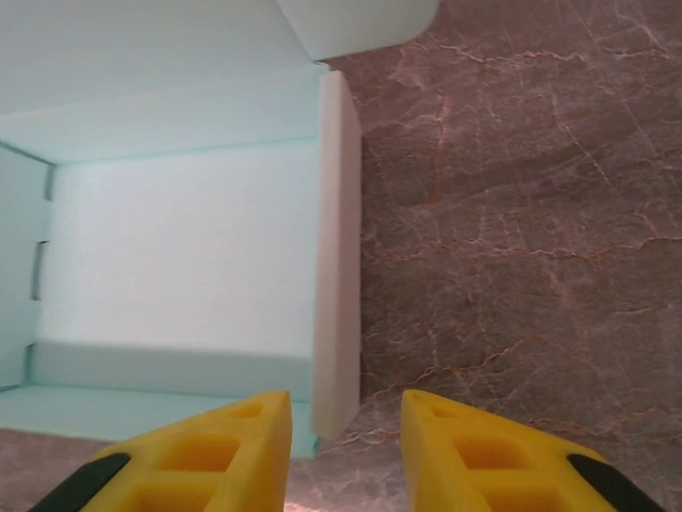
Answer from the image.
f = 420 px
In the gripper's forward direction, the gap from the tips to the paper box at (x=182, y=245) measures 0.084 metres.
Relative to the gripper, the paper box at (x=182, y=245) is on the left.
